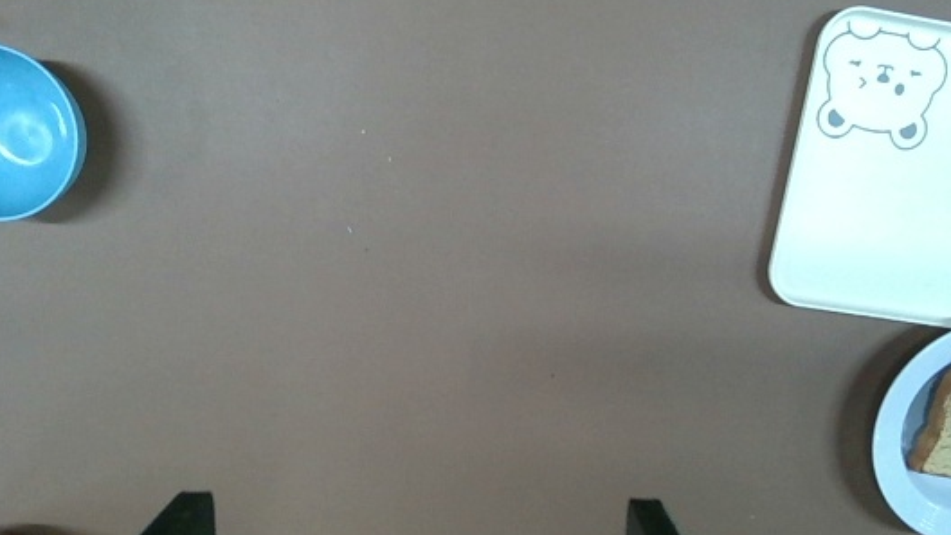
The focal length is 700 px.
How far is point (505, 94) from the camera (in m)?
0.60
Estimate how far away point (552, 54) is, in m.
0.60
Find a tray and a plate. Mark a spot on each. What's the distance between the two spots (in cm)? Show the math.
Tray: pixel (906, 224), depth ≈ 63.7 cm
Plate: pixel (948, 508), depth ≈ 65.9 cm
Gap across the image ≈ 27.5 cm
Depth gap = 65.9 - 63.7 = 2.2 cm
Total distance = sqrt(gap across the image^2 + depth gap^2) = sqrt(27.5^2 + 2.2^2) = 27.6 cm
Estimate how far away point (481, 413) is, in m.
0.64
